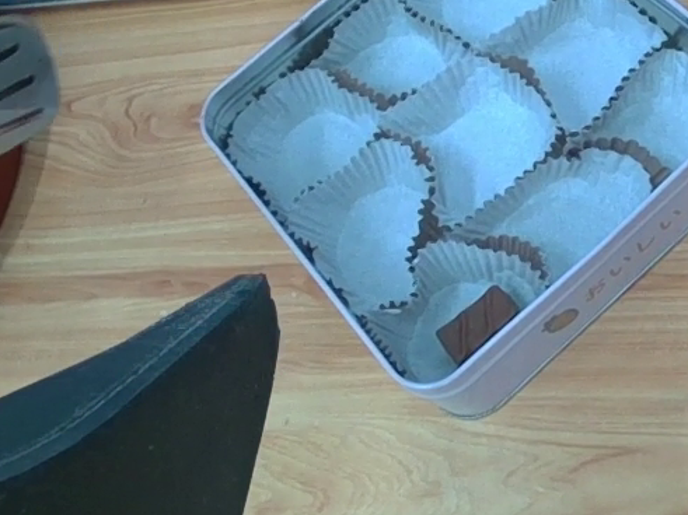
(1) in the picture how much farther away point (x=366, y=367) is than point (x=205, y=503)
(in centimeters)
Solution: ~28.4 cm
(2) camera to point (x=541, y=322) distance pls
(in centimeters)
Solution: ~33.8 cm
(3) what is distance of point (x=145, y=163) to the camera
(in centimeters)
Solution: ~50.0 cm
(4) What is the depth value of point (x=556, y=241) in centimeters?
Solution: ~36.7 cm
